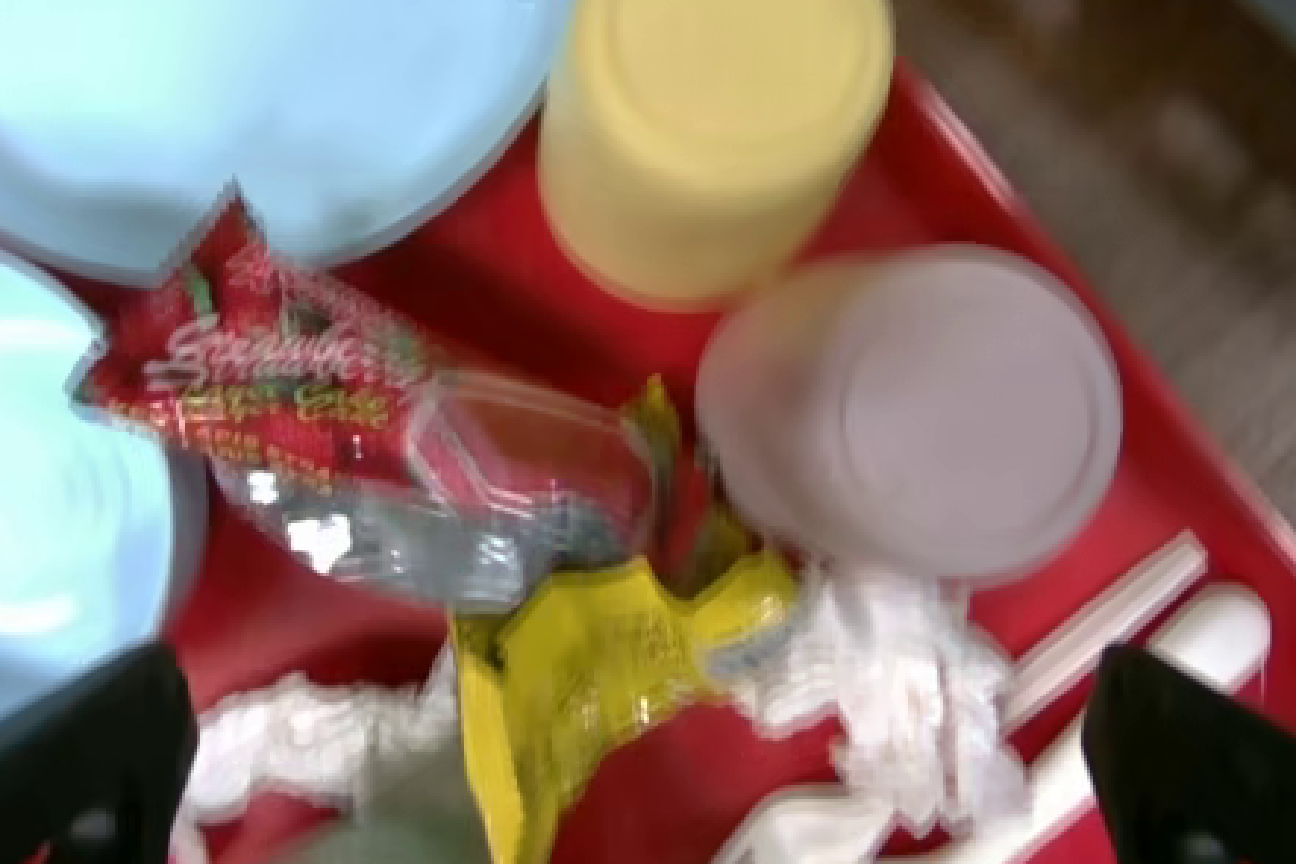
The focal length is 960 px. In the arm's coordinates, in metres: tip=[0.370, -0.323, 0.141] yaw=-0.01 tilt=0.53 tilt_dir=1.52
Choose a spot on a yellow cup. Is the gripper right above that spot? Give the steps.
Yellow cup: pixel (727, 57)
Spot straight below the gripper: (629, 554)
Gap right in the image ≈ 0.015 m
Gap up in the image ≈ 0.087 m
Image right, in the arm's axes = (cos(yaw), sin(yaw)) = (cos(-0.01), sin(-0.01)) = (1.000, -0.010)
Image up, in the arm's axes = (-sin(yaw), cos(yaw)) = (0.010, 1.000)
Move = gap right × image right + gap up × image up = 0.015 × (1.000, -0.010) + 0.087 × (0.010, 1.000) = (0.016, 0.087) m
Goal = tip + move = (0.370, -0.323) + (0.016, 0.087) = (0.386, -0.236) m
Length of the move = √(0.016² + 0.087²) = 0.088 m
Lined up (within 0.02 m)? 0.088 ≥ 0.02, so no
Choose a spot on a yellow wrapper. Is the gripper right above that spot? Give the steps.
Yellow wrapper: pixel (583, 668)
Spot straight below the gripper: (629, 554)
Gap right in the image ≈ -0.009 m
Gap up in the image ≈ -0.024 m
Image right, in the arm's axes = (cos(yaw), sin(yaw)) = (cos(-0.01), sin(-0.01)) = (1.000, -0.010)
Image up, in the arm's axes = (-sin(yaw), cos(yaw)) = (0.010, 1.000)
Move = gap right × image right + gap up × image up = -0.009 × (1.000, -0.010) + (-0.024) × (0.010, 1.000) = (-0.009, -0.024) m
Goal = tip + move = (0.370, -0.323) + (-0.009, -0.024) = (0.361, -0.347) m
Length of the move = √((-0.009)² + (-0.024)²) = 0.026 m
Lined up (within 0.02 m)? 0.026 ≥ 0.02, so no
